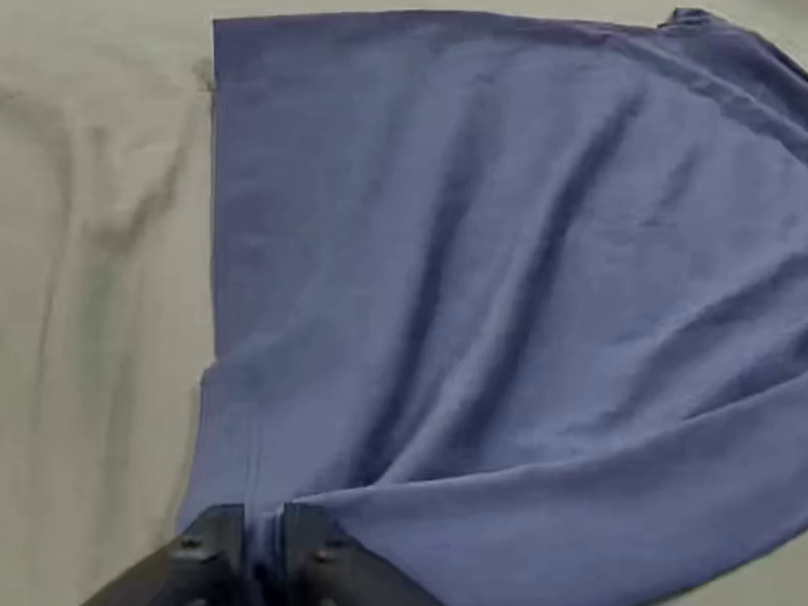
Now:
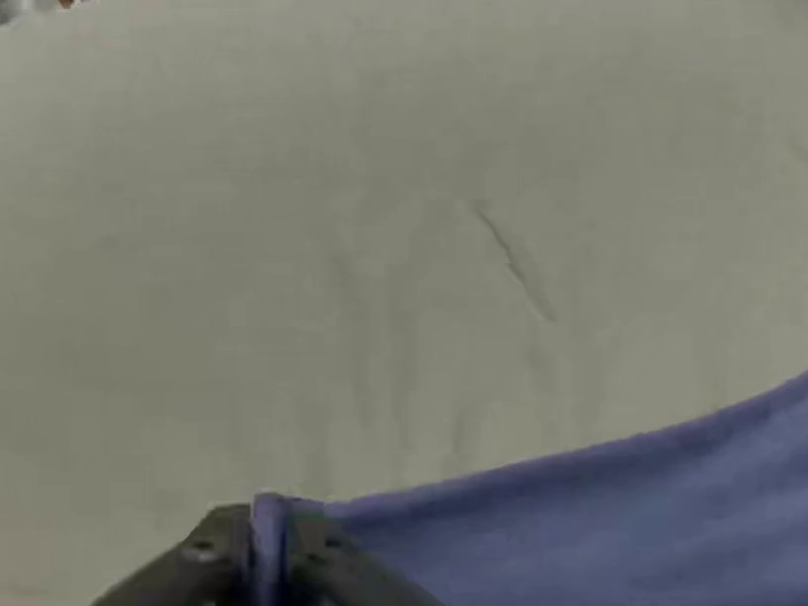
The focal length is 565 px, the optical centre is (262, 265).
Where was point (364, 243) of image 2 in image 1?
[348, 16]
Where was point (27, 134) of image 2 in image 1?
out of view
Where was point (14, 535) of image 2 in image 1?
[99, 93]
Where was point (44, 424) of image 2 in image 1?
[128, 58]
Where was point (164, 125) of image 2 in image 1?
out of view
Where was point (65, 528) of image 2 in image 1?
[136, 89]
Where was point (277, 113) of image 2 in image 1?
out of view
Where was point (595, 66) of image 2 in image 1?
out of view
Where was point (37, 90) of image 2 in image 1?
out of view
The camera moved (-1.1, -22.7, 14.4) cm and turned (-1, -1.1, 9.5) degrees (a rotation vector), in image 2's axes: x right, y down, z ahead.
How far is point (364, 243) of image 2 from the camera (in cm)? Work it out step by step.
In image 1: (348, 16)
Lens distortion: too large to triangulate
Depth by eye ~ 31.7 cm
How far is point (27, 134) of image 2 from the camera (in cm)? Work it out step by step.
In image 1: out of view, so can't triangulate
Depth by eye ~ 48.7 cm
